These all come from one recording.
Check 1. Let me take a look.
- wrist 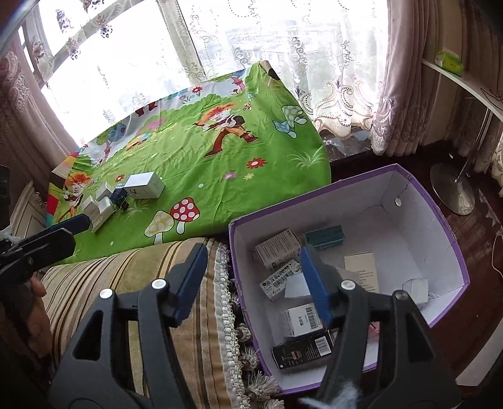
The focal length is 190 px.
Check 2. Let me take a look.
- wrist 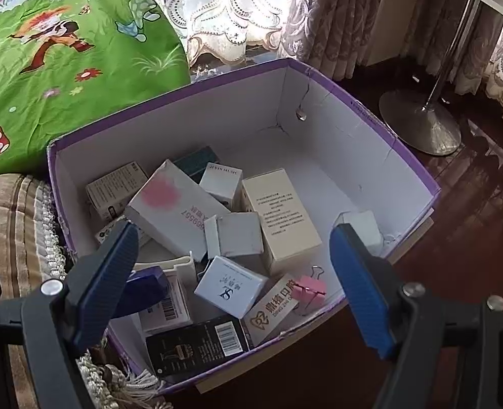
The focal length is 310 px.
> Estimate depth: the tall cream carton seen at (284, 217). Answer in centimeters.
30.4 cm
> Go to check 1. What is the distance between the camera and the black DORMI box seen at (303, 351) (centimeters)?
19.0 cm
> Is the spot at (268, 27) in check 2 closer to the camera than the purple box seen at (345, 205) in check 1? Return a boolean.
false
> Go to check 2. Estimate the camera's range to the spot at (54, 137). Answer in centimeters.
26.3 cm
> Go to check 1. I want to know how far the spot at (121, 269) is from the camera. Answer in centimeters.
19.0 cm
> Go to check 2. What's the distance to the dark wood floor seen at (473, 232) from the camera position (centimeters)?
95.8 cm
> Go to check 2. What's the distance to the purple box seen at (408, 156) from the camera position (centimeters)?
27.8 cm
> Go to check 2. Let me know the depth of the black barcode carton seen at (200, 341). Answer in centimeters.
23.8 cm
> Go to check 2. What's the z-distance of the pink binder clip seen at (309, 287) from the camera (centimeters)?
28.1 cm
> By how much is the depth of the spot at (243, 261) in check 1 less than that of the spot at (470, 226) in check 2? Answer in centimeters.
70.4 cm
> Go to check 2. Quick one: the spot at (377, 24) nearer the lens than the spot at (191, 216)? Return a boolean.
false
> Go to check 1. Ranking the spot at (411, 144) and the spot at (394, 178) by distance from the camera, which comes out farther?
the spot at (411, 144)
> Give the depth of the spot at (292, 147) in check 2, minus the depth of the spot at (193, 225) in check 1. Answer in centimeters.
13.1 cm
